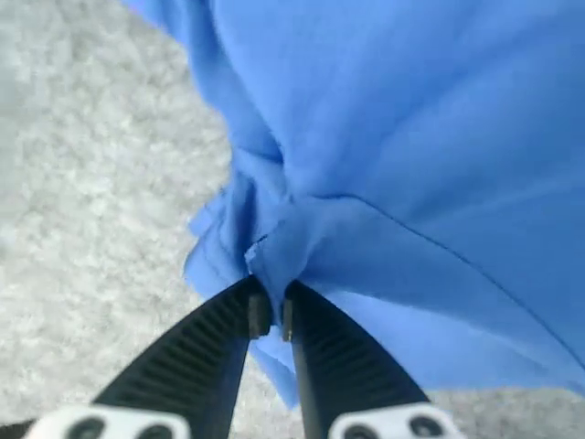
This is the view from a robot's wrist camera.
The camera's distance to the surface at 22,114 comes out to 4.3 in.
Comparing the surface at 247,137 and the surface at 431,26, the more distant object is the surface at 247,137.
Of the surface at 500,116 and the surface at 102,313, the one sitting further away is the surface at 102,313.
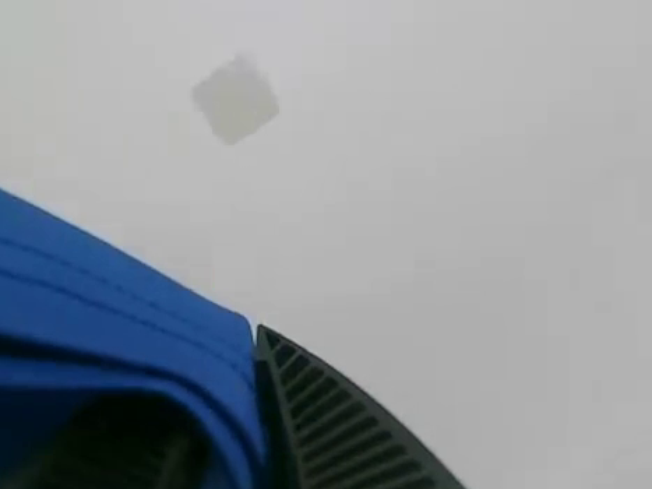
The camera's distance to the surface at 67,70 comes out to 19.7 in.
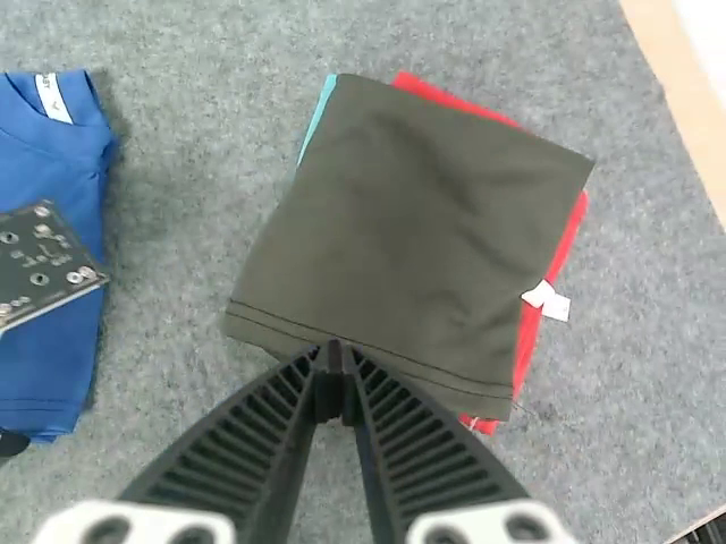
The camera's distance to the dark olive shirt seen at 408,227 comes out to 11.1 in.
